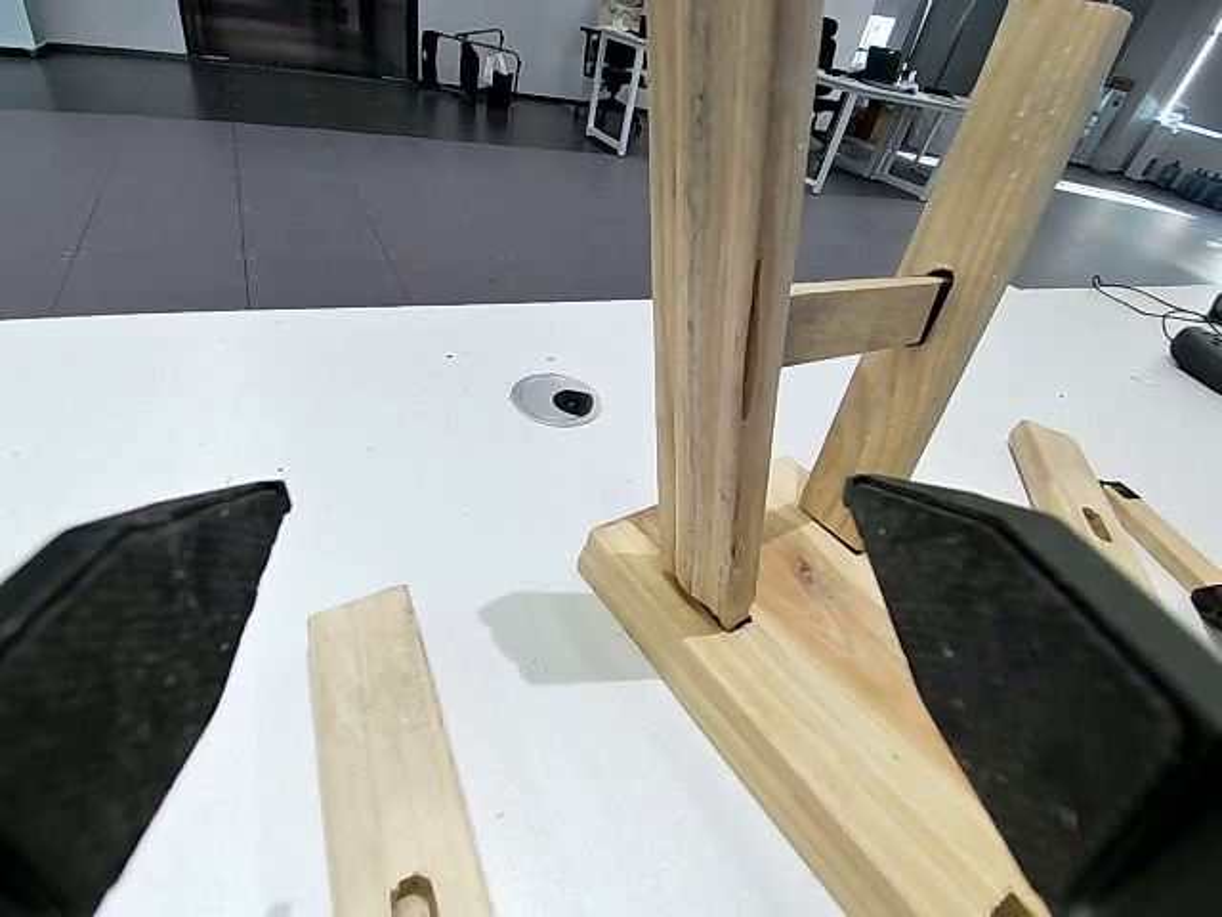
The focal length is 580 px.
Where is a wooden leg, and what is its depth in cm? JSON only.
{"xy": [1054, 48], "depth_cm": 17.1}
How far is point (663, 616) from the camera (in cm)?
22.2
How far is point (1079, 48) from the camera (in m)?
0.167
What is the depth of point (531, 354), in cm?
41.7
